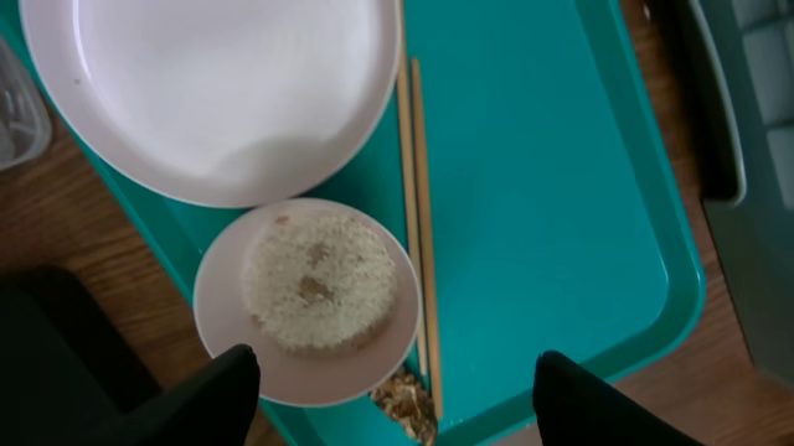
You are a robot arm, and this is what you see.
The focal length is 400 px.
Suppose two copies of the teal tray seen at (568, 271) slid sideways at the same speed in opposite directions. Which way, right or left, is the one that exits the photo last going?
left

To move the teal tray seen at (568, 271) farther from the middle of the picture, which way would it have to go, right or left?
right

Compared with panning right, does panning the camera left carry less or more chance of the white plate seen at (221, 94) blocking the middle of the view?
more

Suppose a fan blew on the white plate seen at (221, 94) from the side that faces the centre of the picture. Which way would it get pushed, right or left?
left

